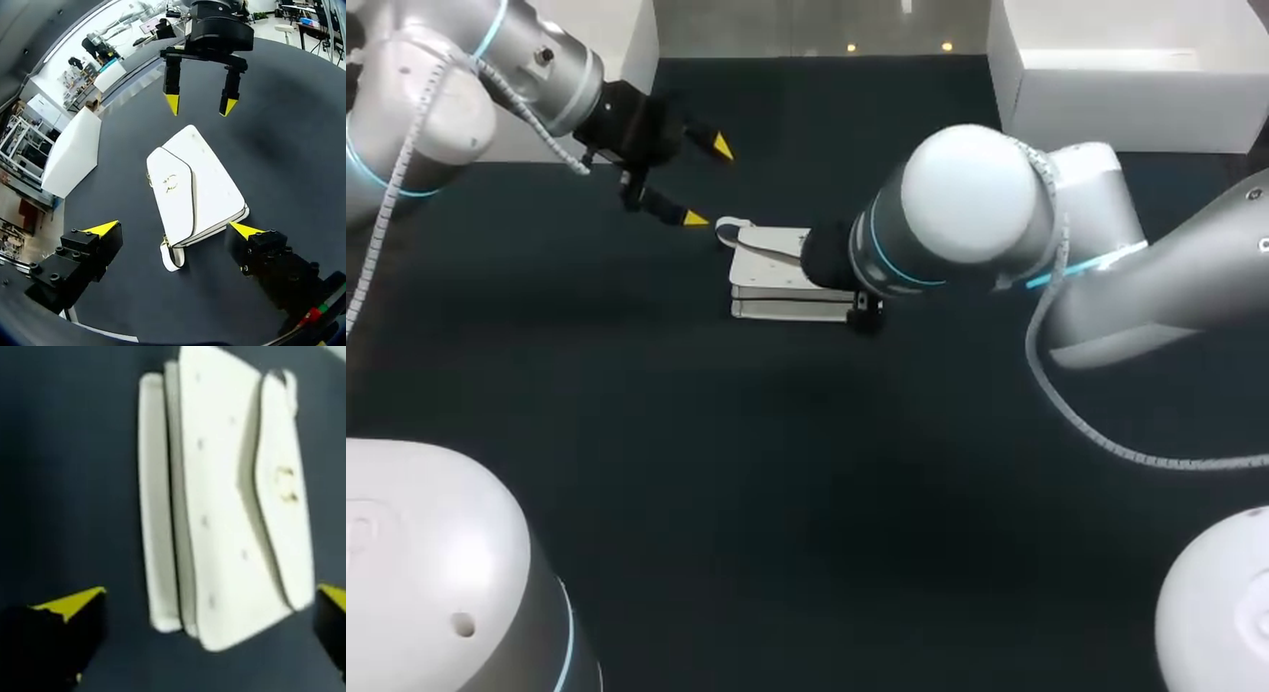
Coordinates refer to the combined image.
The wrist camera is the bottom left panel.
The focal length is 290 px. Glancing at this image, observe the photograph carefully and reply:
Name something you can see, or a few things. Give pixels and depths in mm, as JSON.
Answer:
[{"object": "bag", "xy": [223, 500], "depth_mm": 170}]

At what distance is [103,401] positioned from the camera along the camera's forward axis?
0.196 metres

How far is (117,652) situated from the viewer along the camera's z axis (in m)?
0.184

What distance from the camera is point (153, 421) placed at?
20.8 centimetres

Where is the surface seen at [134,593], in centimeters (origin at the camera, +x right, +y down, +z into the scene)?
(-2.8, 5.3, 19.6)

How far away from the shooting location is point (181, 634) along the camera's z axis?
211 mm

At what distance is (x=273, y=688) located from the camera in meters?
0.255

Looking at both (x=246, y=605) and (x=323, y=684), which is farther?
(x=323, y=684)

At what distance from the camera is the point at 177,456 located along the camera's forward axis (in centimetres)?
16.9

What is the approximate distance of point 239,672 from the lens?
0.768 feet

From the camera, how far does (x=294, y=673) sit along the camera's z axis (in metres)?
0.272

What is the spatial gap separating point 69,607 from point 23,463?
0.115 m

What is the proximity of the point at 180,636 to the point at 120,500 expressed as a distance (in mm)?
112

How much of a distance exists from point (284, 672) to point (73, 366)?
350 millimetres

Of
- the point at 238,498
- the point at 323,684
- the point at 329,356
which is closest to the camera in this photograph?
the point at 238,498

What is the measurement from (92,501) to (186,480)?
0.069 metres

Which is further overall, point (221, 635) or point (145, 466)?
point (145, 466)

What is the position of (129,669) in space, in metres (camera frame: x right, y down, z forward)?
(-0.034, 0.109, 0.186)
